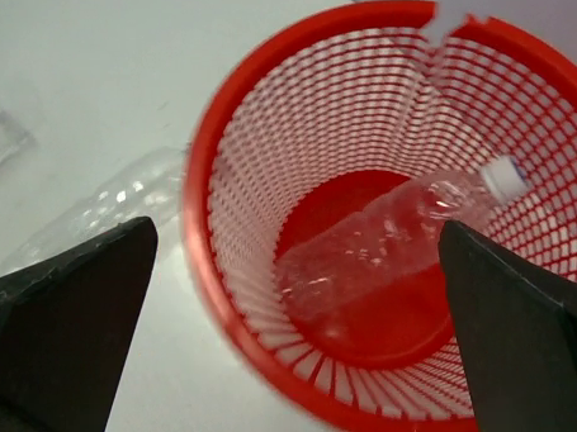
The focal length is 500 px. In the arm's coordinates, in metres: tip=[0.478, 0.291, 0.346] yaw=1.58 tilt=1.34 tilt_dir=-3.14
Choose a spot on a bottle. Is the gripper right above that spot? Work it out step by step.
Bottle: pixel (386, 241)
Where the gripper would land: (295, 353)
Error right in the picture ≈ 0.069 m
Error up in the picture ≈ 0.075 m
Picture right, in the arm's axes = (cos(yaw), sin(yaw)) = (cos(1.58), sin(1.58)) = (-0.009, 1.000)
Picture up, in the arm's axes = (-sin(yaw), cos(yaw)) = (-1.000, -0.009)
Move = error right · picture right + error up · picture up = 0.069 · (-0.009, 1.000) + 0.075 · (-1.000, -0.009) = (-0.076, 0.068) m
Target = tip + move = (0.478, 0.291) + (-0.076, 0.068) = (0.402, 0.359) m
Length of the move = √((-0.076)² + 0.068²) = 0.102 m
Lined up (within 0.02 m)? 0.102 ≥ 0.02, so no
